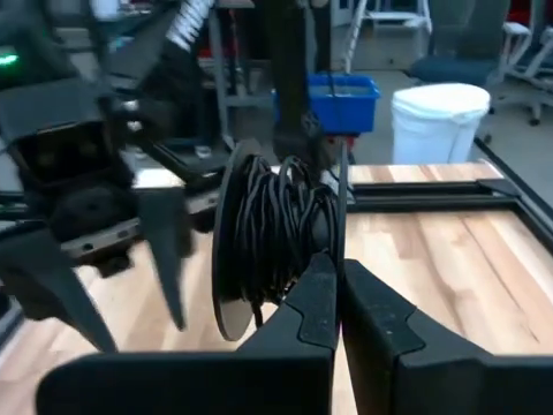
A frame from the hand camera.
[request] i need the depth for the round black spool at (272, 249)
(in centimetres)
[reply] 12.8
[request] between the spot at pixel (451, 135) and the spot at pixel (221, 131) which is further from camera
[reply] spot at pixel (221, 131)
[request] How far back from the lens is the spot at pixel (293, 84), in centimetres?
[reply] 51.0
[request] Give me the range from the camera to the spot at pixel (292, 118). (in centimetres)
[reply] 53.9
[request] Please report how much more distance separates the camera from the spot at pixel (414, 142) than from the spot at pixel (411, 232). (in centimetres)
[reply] 107.3
